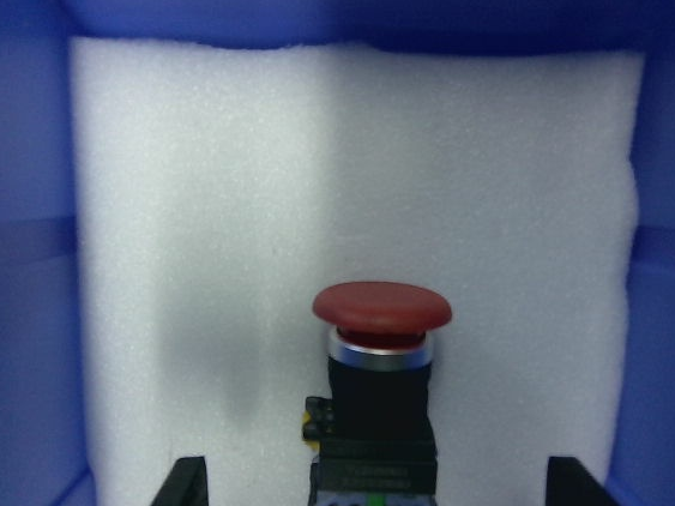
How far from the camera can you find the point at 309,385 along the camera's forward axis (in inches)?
7.05

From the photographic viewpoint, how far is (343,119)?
17.0cm

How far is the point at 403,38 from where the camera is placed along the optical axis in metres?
0.17

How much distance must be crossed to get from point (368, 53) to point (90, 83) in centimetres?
8.4

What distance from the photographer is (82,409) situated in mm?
177

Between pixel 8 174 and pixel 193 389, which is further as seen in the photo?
pixel 193 389

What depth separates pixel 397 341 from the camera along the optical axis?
0.15m

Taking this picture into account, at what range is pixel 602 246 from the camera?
172mm

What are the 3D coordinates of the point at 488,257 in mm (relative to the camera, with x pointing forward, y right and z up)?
(174, 47, -1)

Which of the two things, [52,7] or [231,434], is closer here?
[52,7]

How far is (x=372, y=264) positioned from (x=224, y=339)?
0.05m

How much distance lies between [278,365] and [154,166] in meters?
0.07

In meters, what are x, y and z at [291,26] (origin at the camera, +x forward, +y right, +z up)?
(0.162, -0.013, 0.065)

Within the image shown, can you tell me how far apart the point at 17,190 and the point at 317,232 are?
0.270 ft

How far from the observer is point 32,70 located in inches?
5.89

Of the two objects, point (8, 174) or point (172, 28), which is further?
point (172, 28)

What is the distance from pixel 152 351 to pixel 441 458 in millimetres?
100

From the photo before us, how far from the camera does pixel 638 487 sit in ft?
0.54

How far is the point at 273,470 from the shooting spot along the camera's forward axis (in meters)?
0.18

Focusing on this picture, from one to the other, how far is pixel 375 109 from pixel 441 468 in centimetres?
11.7

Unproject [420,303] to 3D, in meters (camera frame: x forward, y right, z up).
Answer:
(0.151, 0.022, -0.014)
